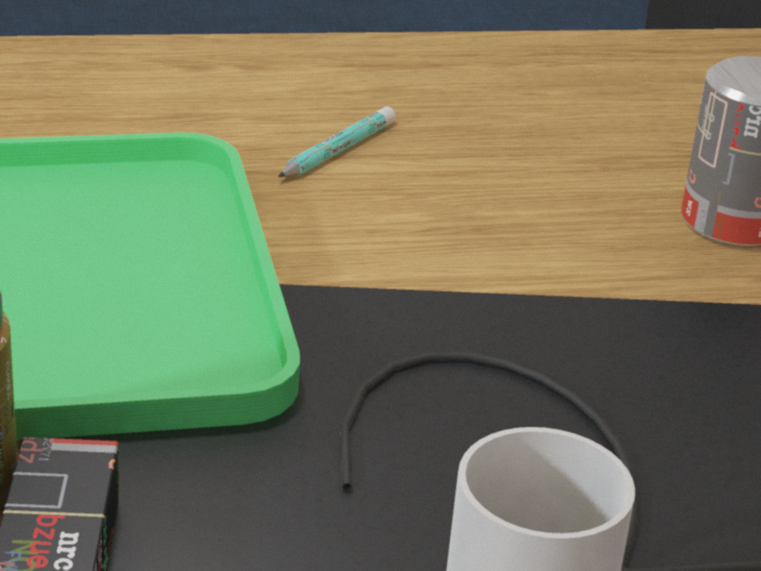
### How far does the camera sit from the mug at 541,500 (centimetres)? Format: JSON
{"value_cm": 79.1}

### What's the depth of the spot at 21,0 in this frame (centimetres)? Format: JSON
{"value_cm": 320.3}

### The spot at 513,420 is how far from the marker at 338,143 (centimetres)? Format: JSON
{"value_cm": 32.6}

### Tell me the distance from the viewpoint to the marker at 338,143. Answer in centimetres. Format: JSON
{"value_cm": 121.2}

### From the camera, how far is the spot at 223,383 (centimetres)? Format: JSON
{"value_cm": 96.4}

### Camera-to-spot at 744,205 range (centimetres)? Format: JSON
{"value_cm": 112.6}

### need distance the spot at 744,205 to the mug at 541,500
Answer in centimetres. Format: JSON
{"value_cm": 40.3}

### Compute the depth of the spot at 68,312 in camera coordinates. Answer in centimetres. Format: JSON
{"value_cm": 101.5}

